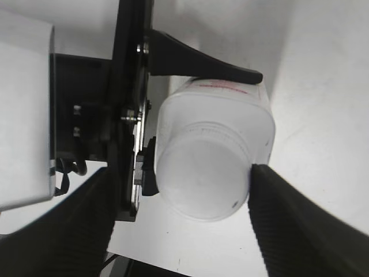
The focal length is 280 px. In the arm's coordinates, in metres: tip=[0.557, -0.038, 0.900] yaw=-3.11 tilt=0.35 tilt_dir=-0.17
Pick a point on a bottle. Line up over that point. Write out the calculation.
Bottle: at (230, 101)
Where the gripper would land: (183, 187)
Offset right in the image ≈ 0.013 m
Offset up in the image ≈ 0.031 m
Image right, in the arm's axes = (cos(yaw), sin(yaw)) = (cos(-3.11), sin(-3.11)) = (-1.000, -0.032)
Image up, in the arm's axes = (-sin(yaw), cos(yaw)) = (0.032, -1.000)
Move = offset right × image right + offset up × image up = 0.013 × (-1.000, -0.032) + 0.031 × (0.032, -1.000) = (-0.012, -0.031) m
Target = tip + move = (0.557, -0.038) + (-0.012, -0.031) = (0.545, -0.069) m
Length of the move = √((-0.012)² + (-0.031)²) = 0.033 m
Lined up already (within 0.02 m)? 0.033 ≥ 0.02, so no
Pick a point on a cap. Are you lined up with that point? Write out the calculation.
Cap: at (202, 174)
Where the gripper would land: (183, 187)
Offset right in the image ≈ 0.007 m
Offset up in the image ≈ 0.007 m
Image right, in the arm's axes = (cos(yaw), sin(yaw)) = (cos(-3.11), sin(-3.11)) = (-1.000, -0.032)
Image up, in the arm's axes = (-sin(yaw), cos(yaw)) = (0.032, -1.000)
Move = offset right × image right + offset up × image up = 0.007 × (-1.000, -0.032) + 0.007 × (0.032, -1.000) = (-0.007, -0.007) m
Target = tip + move = (0.557, -0.038) + (-0.007, -0.007) = (0.550, -0.045) m
Length of the move = √((-0.007)² + (-0.007)²) = 0.010 m
Lined up (within 0.02 m)? 0.010 < 0.02, so yes
